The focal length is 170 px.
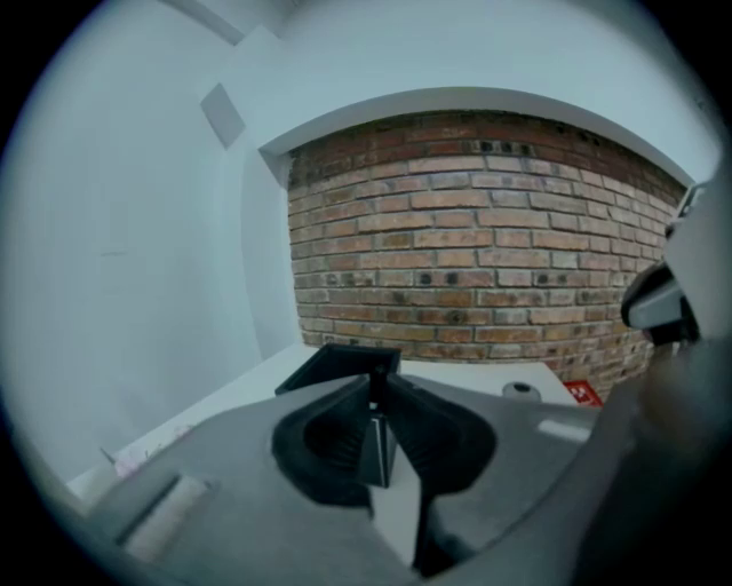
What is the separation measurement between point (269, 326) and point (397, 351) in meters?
0.53

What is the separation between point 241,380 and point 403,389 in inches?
13.53

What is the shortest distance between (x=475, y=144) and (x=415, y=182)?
0.23m

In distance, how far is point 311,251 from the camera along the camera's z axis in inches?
23.27

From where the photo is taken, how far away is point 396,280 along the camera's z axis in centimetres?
51.9

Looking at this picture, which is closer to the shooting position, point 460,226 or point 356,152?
point 460,226

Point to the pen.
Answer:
(374, 377)

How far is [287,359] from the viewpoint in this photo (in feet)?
1.16

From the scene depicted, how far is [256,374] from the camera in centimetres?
28.8

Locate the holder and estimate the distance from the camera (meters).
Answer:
(337, 357), 0.184 meters

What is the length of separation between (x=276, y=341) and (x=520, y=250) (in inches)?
33.14

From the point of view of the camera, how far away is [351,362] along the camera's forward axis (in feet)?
0.59

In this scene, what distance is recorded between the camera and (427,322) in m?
0.51

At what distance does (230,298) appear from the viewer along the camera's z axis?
47.1 centimetres

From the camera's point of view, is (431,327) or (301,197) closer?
(431,327)

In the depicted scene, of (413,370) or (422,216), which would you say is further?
(422,216)

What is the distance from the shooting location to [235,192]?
41.6 centimetres

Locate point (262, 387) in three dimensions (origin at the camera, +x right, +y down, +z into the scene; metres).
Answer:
(-0.194, 0.175, 0.252)

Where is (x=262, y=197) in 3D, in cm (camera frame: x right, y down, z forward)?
(-37.5, -31.7, 49.3)
